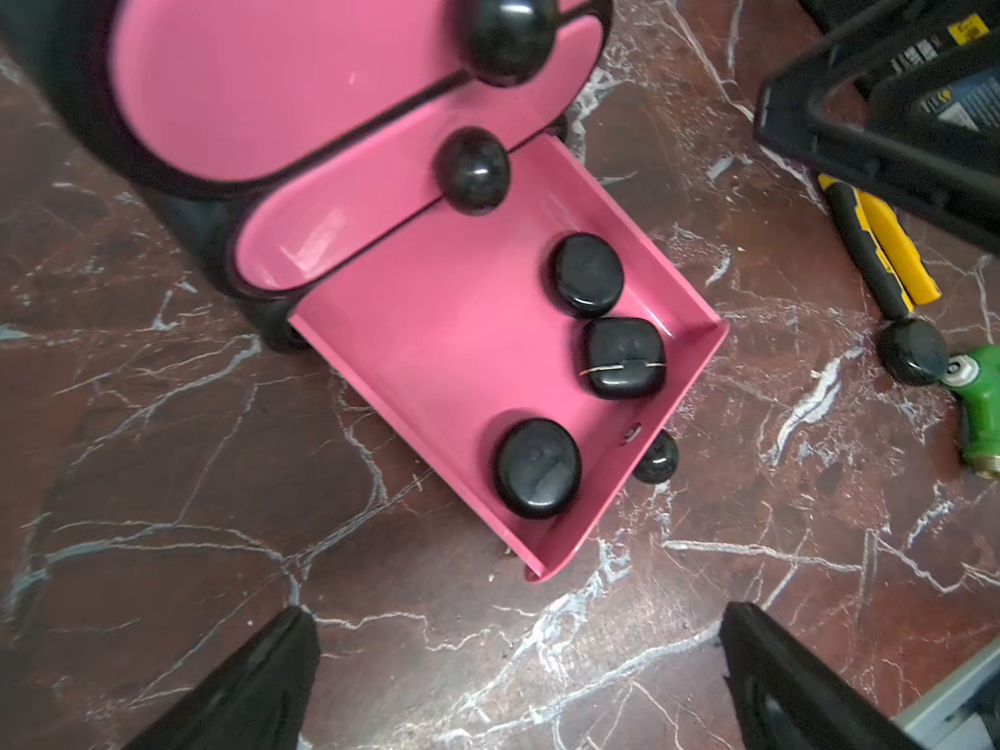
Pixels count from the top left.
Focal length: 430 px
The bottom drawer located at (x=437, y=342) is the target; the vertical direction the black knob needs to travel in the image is down.
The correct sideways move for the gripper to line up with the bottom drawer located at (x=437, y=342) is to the left.
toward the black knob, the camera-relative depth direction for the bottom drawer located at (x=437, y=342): closer
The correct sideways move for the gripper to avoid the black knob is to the right.
